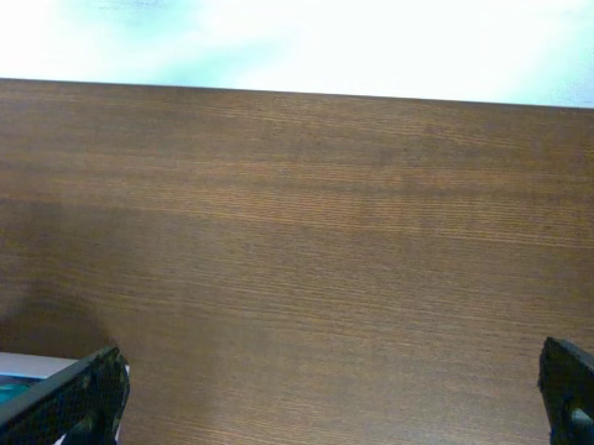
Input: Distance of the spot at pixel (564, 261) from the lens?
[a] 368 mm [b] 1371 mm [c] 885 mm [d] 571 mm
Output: a
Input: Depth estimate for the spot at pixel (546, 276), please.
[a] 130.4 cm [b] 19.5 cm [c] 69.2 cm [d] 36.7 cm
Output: d
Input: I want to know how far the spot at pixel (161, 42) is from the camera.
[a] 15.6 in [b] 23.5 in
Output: a
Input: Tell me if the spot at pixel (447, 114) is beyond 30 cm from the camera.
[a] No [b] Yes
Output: b
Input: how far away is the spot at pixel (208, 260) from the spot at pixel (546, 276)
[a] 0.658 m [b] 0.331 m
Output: b
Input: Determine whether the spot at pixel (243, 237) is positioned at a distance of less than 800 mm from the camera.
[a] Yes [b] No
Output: a
